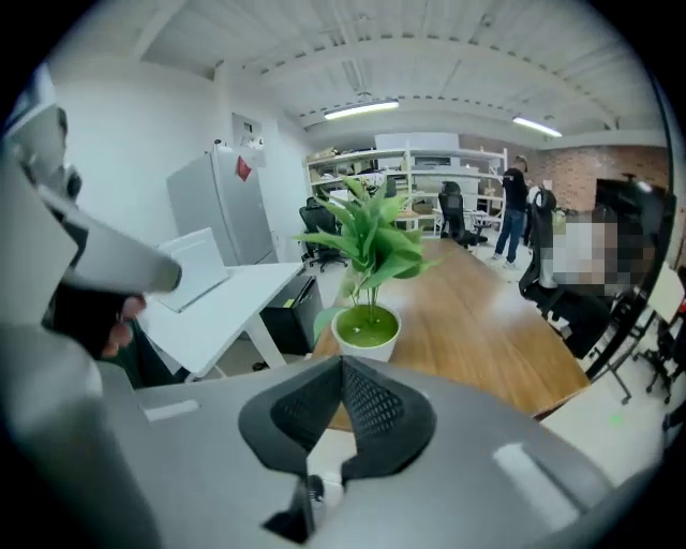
### how about pixel column 345, row 312, is it farther than 100 millimeters from the camera
(Y/N)
Y

### From this vantage point, how far off is pixel column 403, row 327? Reply in plain English.
Pixel column 403, row 327 sits about 361 millimeters away.

### how far apart pixel column 403, row 327 and pixel column 345, row 312
Reply in plain English.
173 millimeters

